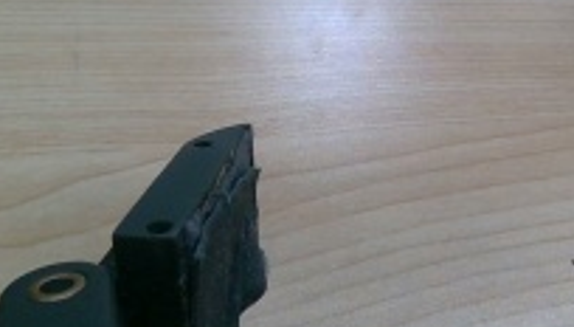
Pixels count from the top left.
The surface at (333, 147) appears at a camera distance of 16.1cm.
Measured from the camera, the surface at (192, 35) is 18.8cm away.
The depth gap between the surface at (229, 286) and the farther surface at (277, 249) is 5.4cm.
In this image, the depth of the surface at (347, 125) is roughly 16.7cm.
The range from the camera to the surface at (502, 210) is 15.0cm.
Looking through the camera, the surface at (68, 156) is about 15.4cm away.
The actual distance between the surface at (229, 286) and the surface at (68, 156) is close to 8.3cm.
